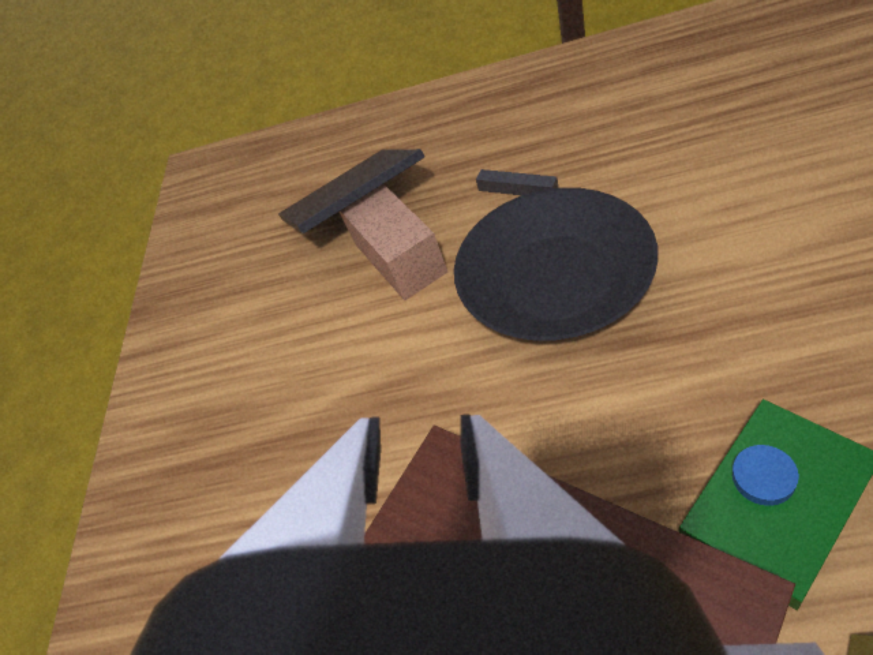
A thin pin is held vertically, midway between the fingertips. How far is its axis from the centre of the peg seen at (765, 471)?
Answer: 14.8cm
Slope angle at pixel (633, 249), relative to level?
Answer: 39°
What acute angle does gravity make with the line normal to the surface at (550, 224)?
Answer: 32°
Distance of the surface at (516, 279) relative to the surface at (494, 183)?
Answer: 10.1cm
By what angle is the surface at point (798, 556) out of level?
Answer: 0°
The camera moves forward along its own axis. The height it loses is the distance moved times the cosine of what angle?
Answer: 40°
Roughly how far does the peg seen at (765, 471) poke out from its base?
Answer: 0.7cm
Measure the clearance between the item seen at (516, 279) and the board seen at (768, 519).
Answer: 9.4cm
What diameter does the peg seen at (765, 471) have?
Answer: 3.1cm
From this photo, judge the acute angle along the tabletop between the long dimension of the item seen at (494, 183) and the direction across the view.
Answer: 24°
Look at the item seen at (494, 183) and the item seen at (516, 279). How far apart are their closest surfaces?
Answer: 1.8cm
